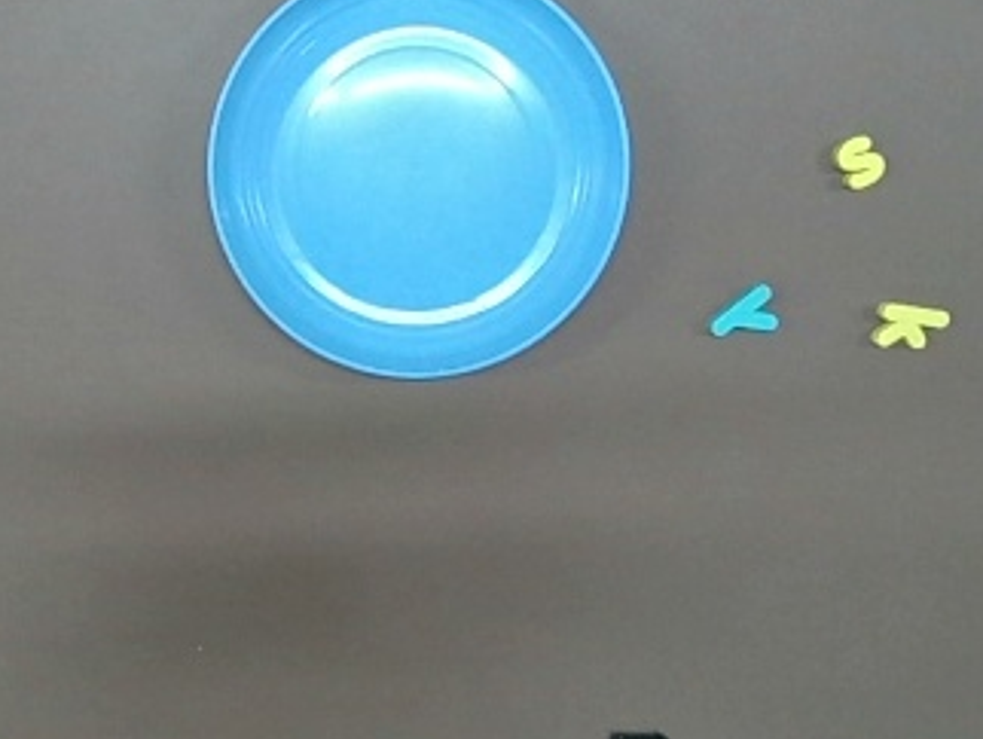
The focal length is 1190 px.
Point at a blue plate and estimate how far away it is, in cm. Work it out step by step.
Position in the image: (419, 129)
Opposite edges: (209, 166), (627, 166)
Size in the image = 627 − 209 = 418 px
Actual size ≈ 19.6 cm
Distance = focal length × actual size ÷ size in the image = 1190 × 19.6 ÷ 418 = 55.8 cm
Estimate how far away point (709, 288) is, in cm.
58.7
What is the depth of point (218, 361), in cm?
59.4
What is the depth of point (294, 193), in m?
0.57
